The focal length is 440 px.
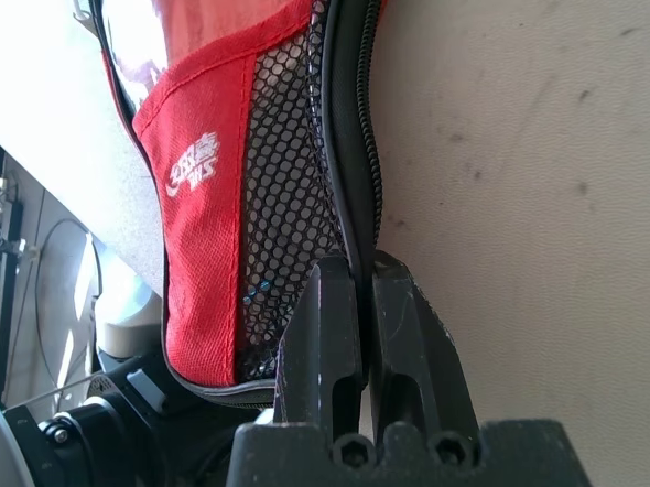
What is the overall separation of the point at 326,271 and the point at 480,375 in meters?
0.069

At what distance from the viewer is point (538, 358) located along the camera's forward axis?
0.432 ft

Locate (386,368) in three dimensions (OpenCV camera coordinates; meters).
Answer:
(0.012, 0.024, 0.083)

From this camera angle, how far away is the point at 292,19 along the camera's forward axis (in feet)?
0.460

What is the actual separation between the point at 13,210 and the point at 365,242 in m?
2.360

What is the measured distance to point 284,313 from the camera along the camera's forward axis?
13.8 centimetres

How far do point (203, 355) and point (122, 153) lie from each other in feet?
0.605

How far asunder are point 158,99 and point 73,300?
5.752ft

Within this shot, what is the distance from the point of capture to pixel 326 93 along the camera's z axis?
0.124 meters

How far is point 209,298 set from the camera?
0.149m

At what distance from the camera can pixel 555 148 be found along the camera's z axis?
0.133m

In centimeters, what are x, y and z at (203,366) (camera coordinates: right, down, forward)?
(-4.2, 4.3, 15.0)

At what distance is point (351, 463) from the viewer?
6.6 centimetres

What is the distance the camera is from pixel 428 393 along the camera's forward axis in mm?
77

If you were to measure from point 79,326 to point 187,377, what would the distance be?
1698mm

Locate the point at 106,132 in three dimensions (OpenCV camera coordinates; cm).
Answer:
(-15.1, -7.7, 29.4)

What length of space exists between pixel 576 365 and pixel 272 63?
134 millimetres

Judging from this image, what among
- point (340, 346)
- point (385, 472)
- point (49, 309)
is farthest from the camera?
point (49, 309)

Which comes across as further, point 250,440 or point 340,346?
point 340,346

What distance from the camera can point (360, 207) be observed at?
0.389ft

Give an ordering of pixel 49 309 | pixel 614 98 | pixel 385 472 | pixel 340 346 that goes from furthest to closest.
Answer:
pixel 49 309 > pixel 614 98 > pixel 340 346 > pixel 385 472

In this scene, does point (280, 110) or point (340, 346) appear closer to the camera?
point (340, 346)

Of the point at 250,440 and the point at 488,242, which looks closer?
the point at 250,440
